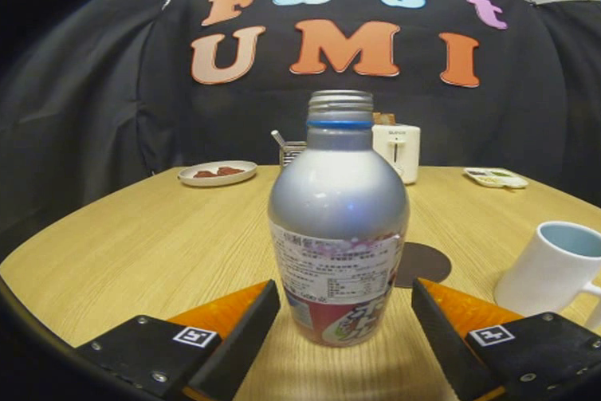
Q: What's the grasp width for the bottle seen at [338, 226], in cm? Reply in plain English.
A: The estimated width of the bottle seen at [338, 226] is 6.0 cm.
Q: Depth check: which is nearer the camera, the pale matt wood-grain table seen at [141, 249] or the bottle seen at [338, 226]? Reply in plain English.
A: Between the pale matt wood-grain table seen at [141, 249] and the bottle seen at [338, 226], the lens is nearest to the bottle.
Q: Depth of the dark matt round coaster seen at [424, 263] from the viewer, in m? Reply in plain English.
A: The z-distance from the camera to the dark matt round coaster seen at [424, 263] is 0.235 m.
